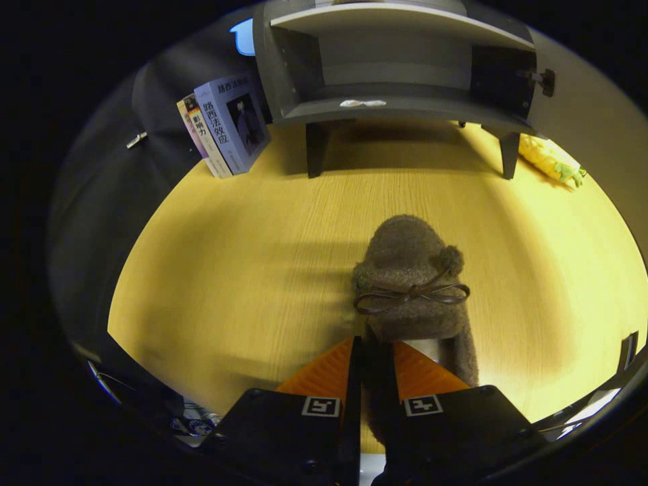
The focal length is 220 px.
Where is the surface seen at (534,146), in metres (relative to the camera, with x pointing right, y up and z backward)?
(0.364, 0.217, -0.225)

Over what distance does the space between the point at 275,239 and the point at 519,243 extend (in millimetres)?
307

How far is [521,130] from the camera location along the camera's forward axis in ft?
0.53

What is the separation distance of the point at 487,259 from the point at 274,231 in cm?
26.2

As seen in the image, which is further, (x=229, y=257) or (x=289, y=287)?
(x=229, y=257)

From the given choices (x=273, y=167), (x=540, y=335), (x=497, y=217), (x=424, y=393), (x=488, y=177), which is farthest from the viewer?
(x=273, y=167)

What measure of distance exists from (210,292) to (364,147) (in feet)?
1.21

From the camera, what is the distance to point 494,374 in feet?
0.39

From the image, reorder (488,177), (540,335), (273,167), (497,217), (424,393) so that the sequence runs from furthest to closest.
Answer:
(273,167) > (488,177) > (497,217) > (540,335) > (424,393)

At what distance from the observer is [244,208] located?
1.103ft

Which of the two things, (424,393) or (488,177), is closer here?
(424,393)

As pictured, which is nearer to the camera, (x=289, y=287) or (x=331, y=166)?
(x=289, y=287)

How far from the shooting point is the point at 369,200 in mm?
284

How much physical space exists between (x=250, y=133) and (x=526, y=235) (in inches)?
21.17

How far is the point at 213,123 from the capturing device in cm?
30.9

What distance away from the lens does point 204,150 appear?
37.0cm

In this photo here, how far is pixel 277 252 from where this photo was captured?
26.4 centimetres

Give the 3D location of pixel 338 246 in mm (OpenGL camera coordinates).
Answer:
(16, -4, -250)

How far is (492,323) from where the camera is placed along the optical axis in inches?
5.90

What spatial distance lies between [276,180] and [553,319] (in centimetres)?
45.7

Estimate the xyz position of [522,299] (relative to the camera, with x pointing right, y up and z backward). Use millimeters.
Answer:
(200, -67, -152)

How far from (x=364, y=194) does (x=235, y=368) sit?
293 millimetres

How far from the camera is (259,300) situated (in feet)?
0.74
